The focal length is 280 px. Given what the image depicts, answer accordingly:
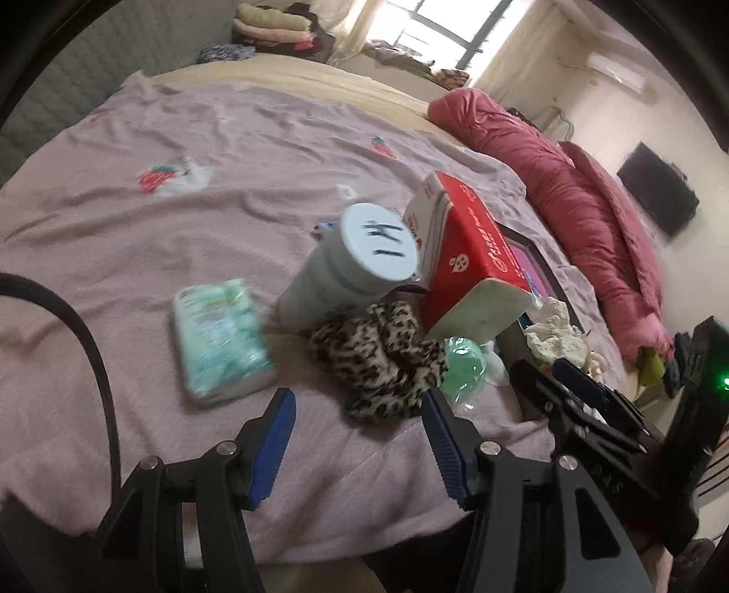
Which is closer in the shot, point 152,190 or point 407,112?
point 152,190

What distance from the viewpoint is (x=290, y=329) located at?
0.20m

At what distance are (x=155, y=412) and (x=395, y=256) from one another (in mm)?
166

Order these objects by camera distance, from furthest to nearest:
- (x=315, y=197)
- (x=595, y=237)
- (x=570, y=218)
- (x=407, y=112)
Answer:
1. (x=407, y=112)
2. (x=570, y=218)
3. (x=595, y=237)
4. (x=315, y=197)

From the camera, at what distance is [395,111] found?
2.657 ft

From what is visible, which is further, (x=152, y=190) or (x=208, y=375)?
(x=152, y=190)

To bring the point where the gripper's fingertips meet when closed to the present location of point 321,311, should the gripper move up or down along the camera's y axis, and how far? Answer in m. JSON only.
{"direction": "up", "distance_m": 0.039}

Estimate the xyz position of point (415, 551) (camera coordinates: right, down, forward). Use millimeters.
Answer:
(45, 192, 168)

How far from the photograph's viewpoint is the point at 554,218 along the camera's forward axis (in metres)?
0.75

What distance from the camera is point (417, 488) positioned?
0.577ft

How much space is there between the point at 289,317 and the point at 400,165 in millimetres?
377

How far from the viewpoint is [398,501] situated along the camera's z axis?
0.552 feet

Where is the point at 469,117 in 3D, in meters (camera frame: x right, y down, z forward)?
(0.445, -0.819, 0.860)

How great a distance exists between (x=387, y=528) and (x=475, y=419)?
0.384 ft

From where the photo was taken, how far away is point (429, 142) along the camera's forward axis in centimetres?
63.2

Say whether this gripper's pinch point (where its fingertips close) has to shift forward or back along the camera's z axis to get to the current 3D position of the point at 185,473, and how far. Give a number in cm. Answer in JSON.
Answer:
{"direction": "back", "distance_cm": 6.7}

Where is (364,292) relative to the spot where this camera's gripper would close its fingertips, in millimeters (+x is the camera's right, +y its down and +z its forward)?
(2, -48, 14)

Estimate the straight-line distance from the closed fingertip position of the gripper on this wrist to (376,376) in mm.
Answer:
37

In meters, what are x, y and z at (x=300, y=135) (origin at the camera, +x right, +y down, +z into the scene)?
(-0.100, -0.304, 0.386)

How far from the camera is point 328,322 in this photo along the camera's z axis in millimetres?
178

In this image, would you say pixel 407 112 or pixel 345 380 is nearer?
pixel 345 380

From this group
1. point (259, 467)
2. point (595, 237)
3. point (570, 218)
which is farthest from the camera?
point (570, 218)

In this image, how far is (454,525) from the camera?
18.5 cm

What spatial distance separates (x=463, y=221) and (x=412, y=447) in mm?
195

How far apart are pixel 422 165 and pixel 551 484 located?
1.880 ft

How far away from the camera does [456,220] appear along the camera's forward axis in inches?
9.25

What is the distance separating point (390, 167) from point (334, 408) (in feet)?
1.35
